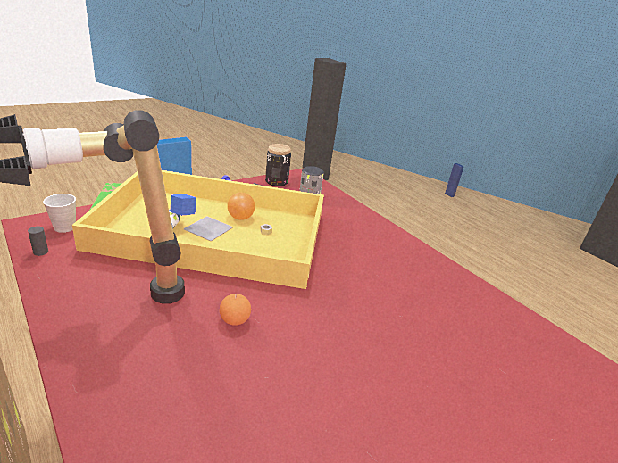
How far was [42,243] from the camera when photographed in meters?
1.074

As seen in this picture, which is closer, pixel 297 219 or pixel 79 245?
pixel 79 245

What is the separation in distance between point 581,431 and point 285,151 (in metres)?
1.132

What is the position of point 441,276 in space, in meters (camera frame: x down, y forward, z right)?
(0.125, 1.218, 0.362)

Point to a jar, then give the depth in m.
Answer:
[278,164], 1.556 m

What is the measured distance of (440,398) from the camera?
853mm

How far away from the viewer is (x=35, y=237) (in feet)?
3.468

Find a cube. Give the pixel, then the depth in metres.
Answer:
[183,204], 1.212 metres

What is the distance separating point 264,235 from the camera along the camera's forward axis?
4.225ft

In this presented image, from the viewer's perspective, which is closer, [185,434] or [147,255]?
[185,434]

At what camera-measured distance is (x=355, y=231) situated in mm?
1382

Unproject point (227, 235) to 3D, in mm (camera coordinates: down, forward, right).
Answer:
(13, 1259, -235)

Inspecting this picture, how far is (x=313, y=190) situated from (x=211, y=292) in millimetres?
582

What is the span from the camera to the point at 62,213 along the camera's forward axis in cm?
115.0

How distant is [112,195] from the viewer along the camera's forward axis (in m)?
1.238

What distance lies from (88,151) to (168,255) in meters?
0.259

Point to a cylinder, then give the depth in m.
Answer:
(37, 241), 1.064 m

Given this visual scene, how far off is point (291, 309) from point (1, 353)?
158.7 cm

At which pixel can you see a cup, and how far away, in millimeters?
[61, 213], 1149 millimeters

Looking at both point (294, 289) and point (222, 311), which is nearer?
point (222, 311)

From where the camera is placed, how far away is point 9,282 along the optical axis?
2.269 meters
